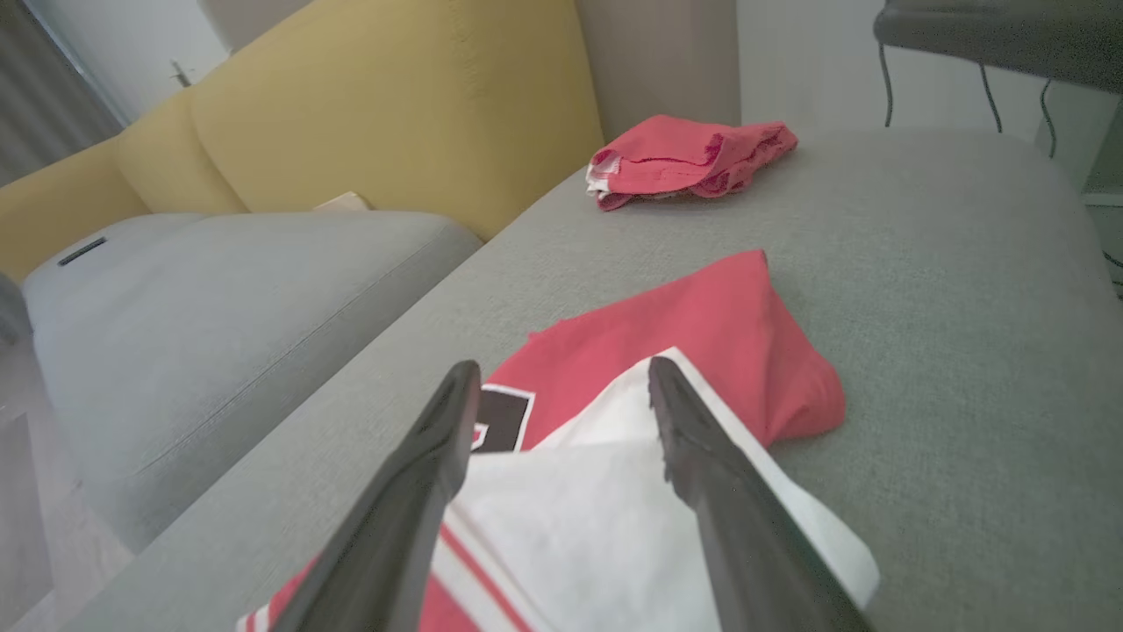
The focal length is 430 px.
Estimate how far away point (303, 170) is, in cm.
93.6
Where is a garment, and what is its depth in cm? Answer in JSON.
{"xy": [672, 156], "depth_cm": 35.8}
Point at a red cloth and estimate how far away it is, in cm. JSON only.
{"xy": [715, 314], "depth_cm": 20.7}
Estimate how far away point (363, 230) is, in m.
0.671
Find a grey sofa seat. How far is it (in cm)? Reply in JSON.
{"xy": [200, 321], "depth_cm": 54.5}
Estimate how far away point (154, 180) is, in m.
1.601
